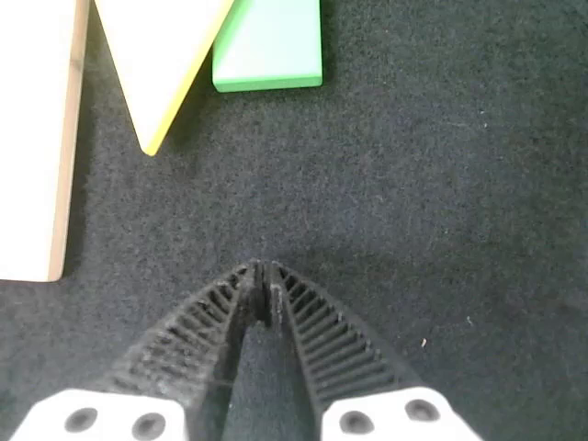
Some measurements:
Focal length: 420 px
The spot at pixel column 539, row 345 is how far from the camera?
About 5.3 in.
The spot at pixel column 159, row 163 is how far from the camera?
About 5.7 in.
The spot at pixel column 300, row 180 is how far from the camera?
About 5.6 in.
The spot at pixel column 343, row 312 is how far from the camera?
About 4.0 in.
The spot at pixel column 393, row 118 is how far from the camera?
About 5.6 in.
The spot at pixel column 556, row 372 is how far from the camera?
About 5.3 in.
